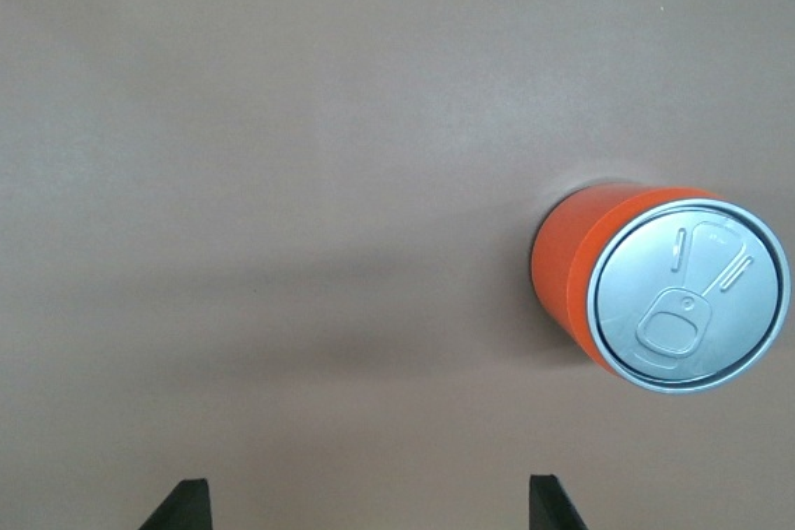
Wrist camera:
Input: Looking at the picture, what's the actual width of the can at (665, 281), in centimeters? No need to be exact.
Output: Just about 17 centimeters.
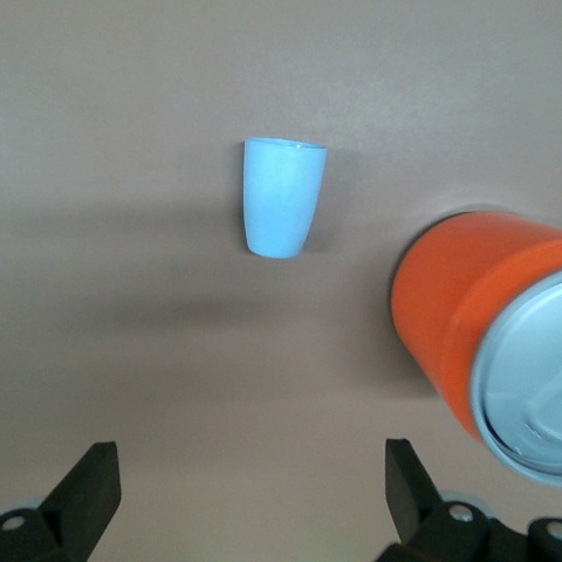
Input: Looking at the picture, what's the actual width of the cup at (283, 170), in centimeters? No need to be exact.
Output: Just about 7 centimeters.
